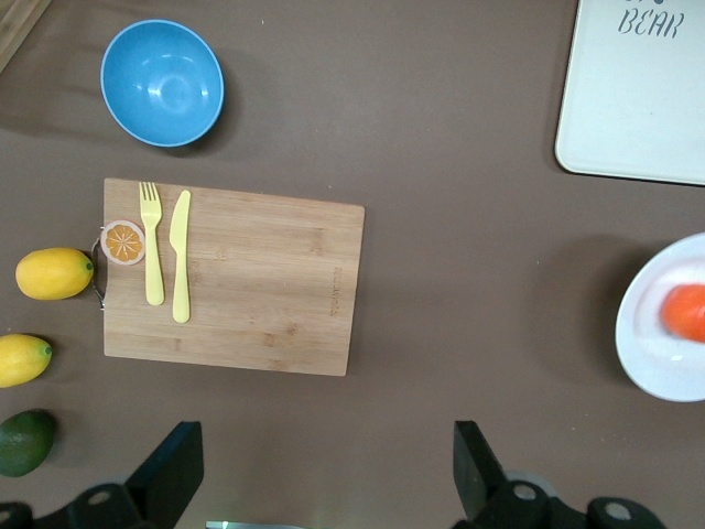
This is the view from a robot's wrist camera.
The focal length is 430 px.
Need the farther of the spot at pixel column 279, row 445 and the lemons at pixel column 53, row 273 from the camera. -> I'd go with the spot at pixel column 279, row 445.
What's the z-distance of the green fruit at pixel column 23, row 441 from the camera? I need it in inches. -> Approximately 21.5 inches.
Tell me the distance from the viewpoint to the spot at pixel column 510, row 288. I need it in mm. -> That's 601 millimeters.
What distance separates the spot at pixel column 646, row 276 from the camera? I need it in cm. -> Maybe 56.9 centimeters.
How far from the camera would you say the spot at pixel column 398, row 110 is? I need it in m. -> About 0.545 meters.
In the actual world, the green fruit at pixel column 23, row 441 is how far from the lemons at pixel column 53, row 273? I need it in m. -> Roughly 0.231 meters.
